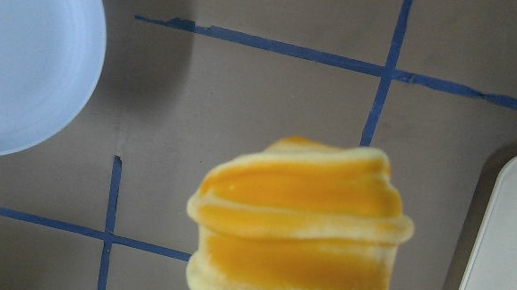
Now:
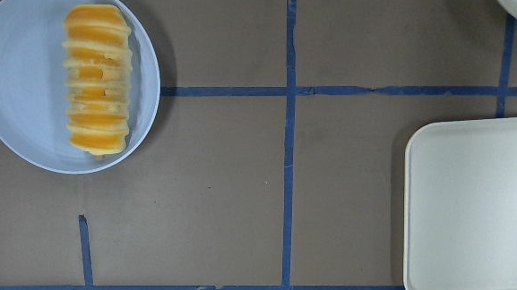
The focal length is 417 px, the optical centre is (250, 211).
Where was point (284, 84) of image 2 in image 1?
[382, 63]
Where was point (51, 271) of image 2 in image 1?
[72, 208]
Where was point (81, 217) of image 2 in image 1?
[116, 158]
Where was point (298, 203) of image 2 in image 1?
hidden
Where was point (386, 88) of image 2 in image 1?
[499, 96]
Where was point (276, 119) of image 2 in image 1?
[361, 101]
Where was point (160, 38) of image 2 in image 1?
out of view
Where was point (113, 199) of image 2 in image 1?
[156, 147]
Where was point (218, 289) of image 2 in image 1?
hidden
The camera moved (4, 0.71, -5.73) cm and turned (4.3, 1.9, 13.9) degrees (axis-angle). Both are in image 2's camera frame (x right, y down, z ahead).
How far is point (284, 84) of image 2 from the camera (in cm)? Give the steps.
Match in image 1: (382, 63)
Lens distortion: small
Corrected for the turn = (382, 63) rotated by (-4.3, -1.9, -13.9) degrees = (330, 74)
Shift in x = 330 - 284 = 46 px
Pixels from centre = 330 - 250 = 80 px
Depth = (focal length · move right - pixels from centre · move ahead) / shift = (417 · 4 - 80 · (-5.73)) / 46 = (1668 - (-458.4)) / 46 = 2126.4 / 46 = 46.2 cm
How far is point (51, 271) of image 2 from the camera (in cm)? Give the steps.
Match in image 1: (72, 208)
Lens distortion: small
Corrected for the turn = (72, 208) rotated by (-4.3, -1.9, -13.9) degrees = (63, 285)
Shift in y = 285 - 271 = 14 px
Pixels from centre = 285 - 211 = 74 px
Depth = (focal length · move down - pixels from centre · move ahead) / shift = (417 · 0.71 - 74 · (-5.73)) / 14 = (296.07 - (-424.02)) / 14 = 720.09 / 14 = 51.4 cm
